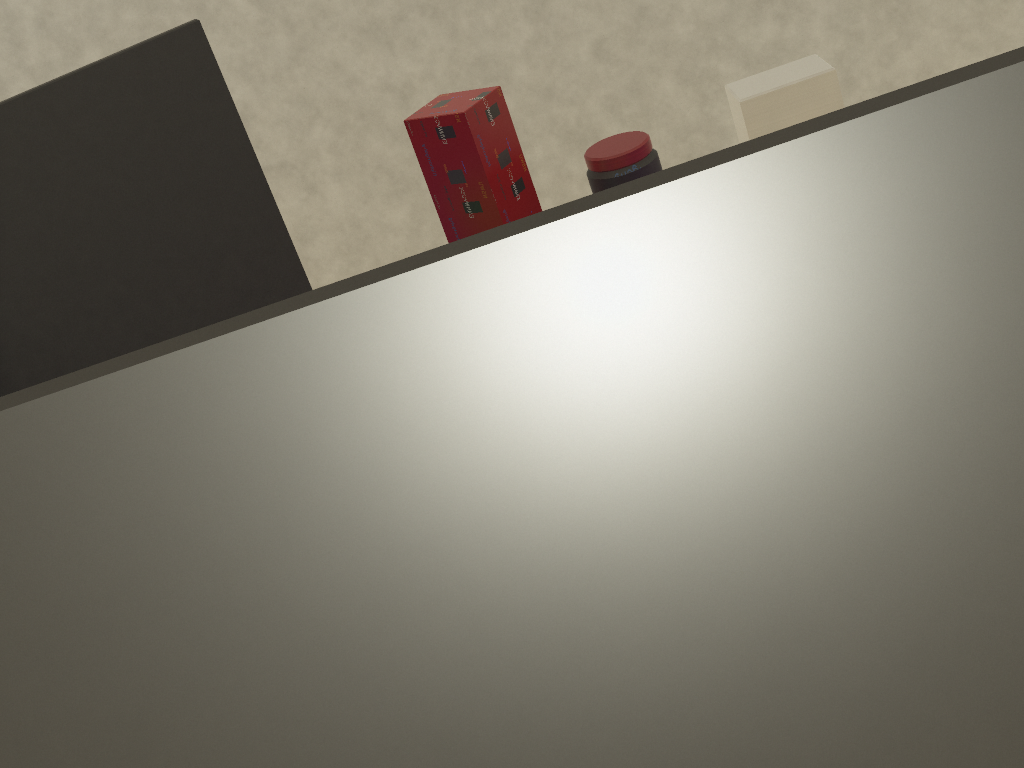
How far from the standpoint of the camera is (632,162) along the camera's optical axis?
1.403m

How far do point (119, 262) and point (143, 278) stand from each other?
0.066ft

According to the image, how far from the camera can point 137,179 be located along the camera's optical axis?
996mm

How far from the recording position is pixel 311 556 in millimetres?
757

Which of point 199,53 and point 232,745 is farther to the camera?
point 199,53

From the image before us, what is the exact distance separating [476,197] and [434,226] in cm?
239.4

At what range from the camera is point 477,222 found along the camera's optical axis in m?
1.418

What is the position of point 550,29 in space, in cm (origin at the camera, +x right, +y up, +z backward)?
(9.2, 84.9, -349.7)

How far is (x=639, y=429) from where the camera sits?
0.743m

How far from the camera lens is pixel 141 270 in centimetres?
101.3

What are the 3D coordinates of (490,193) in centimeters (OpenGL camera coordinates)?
(-2.0, 18.1, -139.0)

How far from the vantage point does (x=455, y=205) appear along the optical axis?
142.2cm

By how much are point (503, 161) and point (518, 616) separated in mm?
705

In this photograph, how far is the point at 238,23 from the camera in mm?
3585

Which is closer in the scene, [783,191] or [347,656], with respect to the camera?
[783,191]

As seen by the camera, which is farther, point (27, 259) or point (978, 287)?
point (27, 259)

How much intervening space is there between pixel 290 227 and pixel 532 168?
666 millimetres
